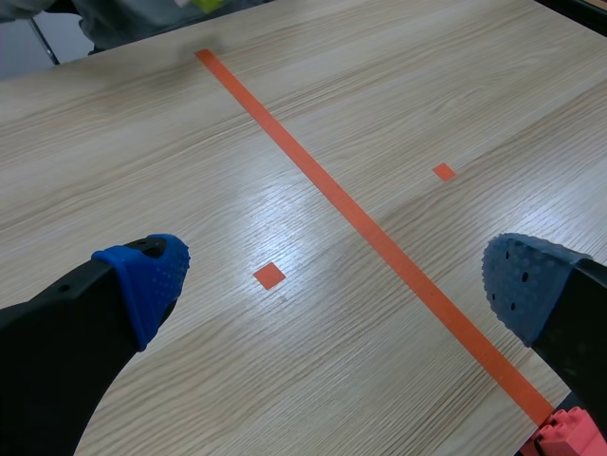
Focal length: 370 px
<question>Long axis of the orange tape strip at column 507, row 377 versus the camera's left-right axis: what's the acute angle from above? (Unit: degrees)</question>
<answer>approx. 54 deg</answer>
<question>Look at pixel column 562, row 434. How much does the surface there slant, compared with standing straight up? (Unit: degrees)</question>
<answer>approx. 4 deg</answer>
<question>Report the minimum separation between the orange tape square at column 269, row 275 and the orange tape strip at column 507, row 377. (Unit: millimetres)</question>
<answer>approx. 80 millimetres</answer>
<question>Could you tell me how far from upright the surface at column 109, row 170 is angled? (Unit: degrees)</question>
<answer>approx. 90 deg</answer>
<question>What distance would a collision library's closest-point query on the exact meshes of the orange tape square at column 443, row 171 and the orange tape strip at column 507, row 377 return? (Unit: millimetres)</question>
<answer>approx. 93 millimetres</answer>
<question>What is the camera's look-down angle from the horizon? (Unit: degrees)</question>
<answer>approx. 58 deg</answer>
